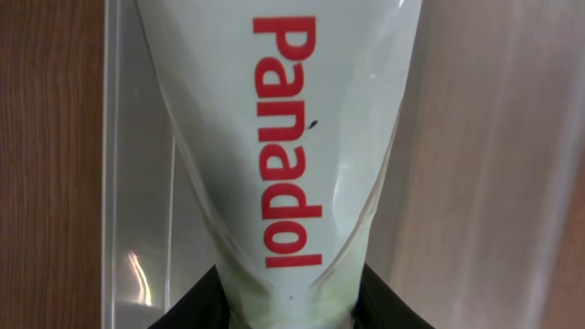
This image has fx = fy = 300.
In this picture, how far from the camera is the surface at x=520, y=28?
Maybe 0.162 m.
Tell me the distance from the viewpoint to the surface at x=111, y=225.
Roughly 0.207 m.
Compare the depth of the surface at x=207, y=300 and the surface at x=458, y=235. Which is farther?
That's the surface at x=458, y=235.
Camera-to-surface at x=492, y=196 range?
0.176 m.
Checking: how far is the surface at x=519, y=73 from the surface at x=207, y=300?
They're about 0.194 m apart.
Any idea how far the surface at x=473, y=182 is from the surface at x=111, y=225?
Just about 0.240 m.
